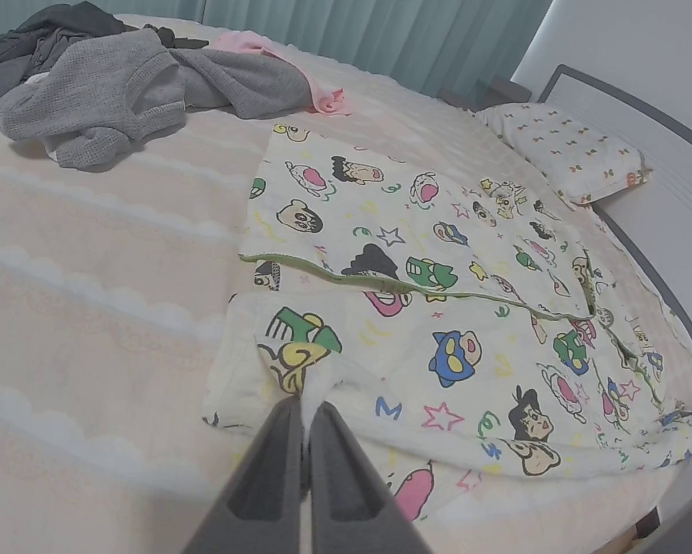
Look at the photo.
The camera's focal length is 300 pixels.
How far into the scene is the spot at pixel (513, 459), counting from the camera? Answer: 15.8 cm
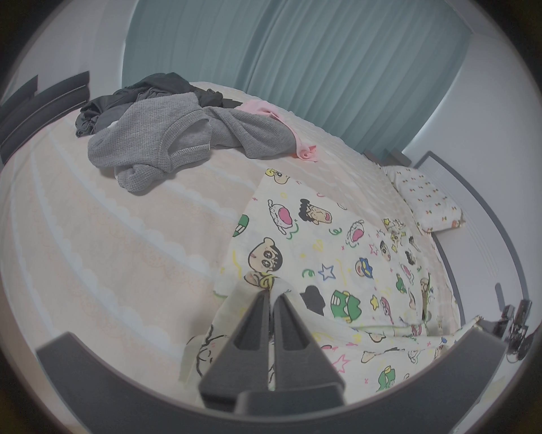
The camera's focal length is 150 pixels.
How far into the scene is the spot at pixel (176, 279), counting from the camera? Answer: 11.8 cm
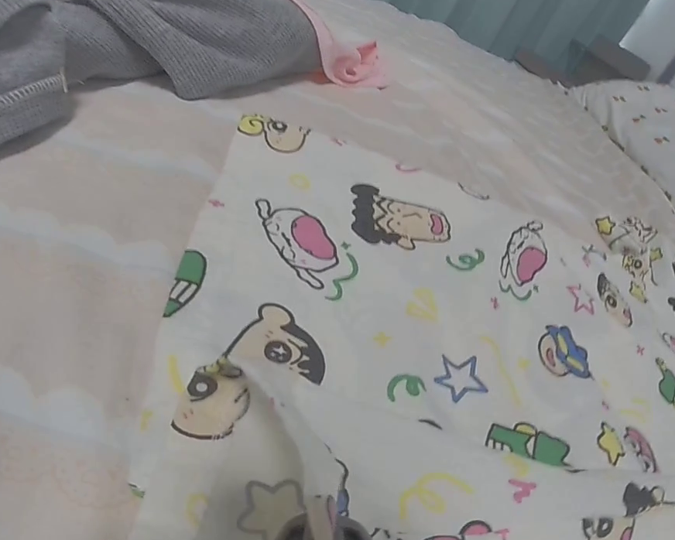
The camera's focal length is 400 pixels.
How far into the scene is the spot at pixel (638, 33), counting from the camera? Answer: 124.7 cm
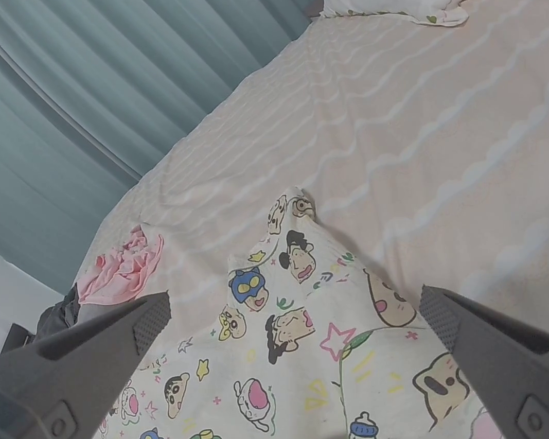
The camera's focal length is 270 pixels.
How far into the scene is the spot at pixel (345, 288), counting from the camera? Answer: 19.0 cm
